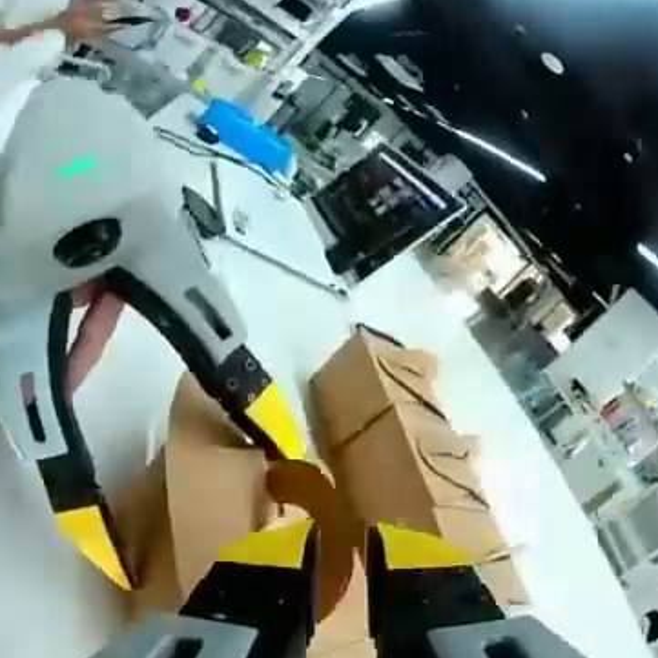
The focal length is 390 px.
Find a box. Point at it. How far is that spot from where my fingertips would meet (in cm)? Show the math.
Where the fingertips would meet: at (376, 502), depth ≈ 12.8 cm
Box: at (374, 374), depth ≈ 34.0 cm
Forward = object depth − fingertip depth = 34.0 − 12.8 = 21.2 cm
Right of the fingertips ≈ 1.5 cm
Down from the fingertips ≈ -3.0 cm
Distance = √(forward² + right² + down²) = √(21.2² + 1.5² + (-3.0)²) = 21.5 cm
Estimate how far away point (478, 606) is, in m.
0.060
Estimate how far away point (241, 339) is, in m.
0.164
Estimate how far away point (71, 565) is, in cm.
13.4
